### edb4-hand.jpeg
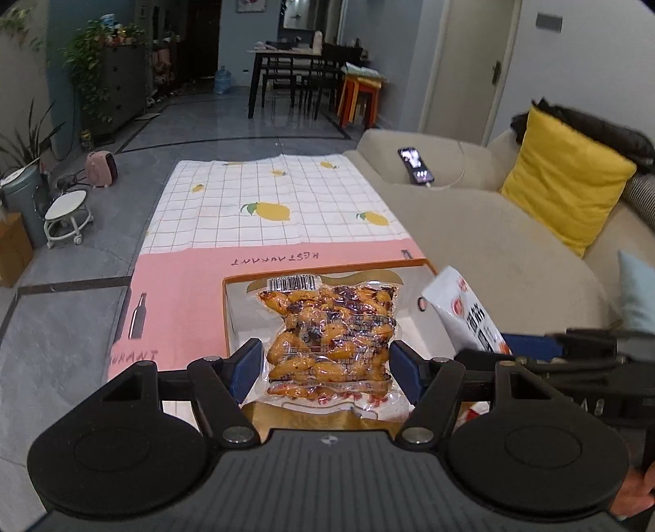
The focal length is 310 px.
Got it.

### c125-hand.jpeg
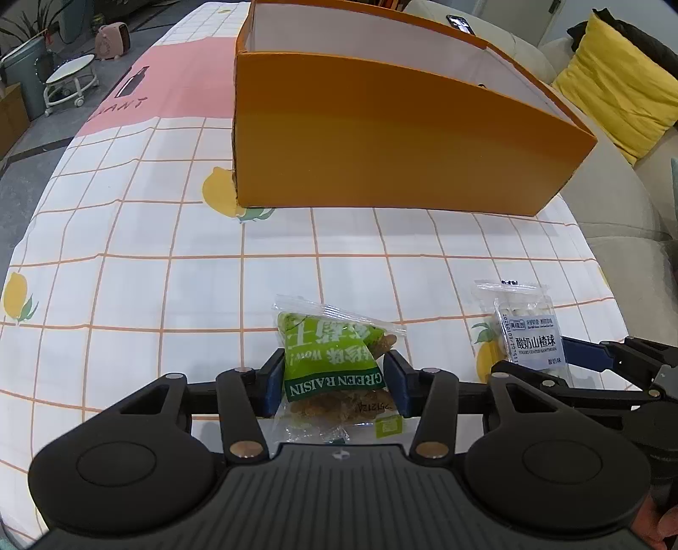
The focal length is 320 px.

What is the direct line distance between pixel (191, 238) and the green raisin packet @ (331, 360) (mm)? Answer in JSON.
{"value_mm": 133}

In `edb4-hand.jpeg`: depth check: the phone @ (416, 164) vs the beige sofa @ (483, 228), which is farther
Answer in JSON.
{"value": "phone"}

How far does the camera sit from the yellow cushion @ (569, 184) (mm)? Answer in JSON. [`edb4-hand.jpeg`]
{"value_mm": 748}

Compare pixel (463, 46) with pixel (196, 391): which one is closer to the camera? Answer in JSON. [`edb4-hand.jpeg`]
{"value": "pixel (196, 391)"}

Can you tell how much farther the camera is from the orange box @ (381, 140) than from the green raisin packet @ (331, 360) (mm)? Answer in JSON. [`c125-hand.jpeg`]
{"value_mm": 56}

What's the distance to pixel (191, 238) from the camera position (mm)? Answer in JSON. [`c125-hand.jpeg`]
{"value_mm": 194}

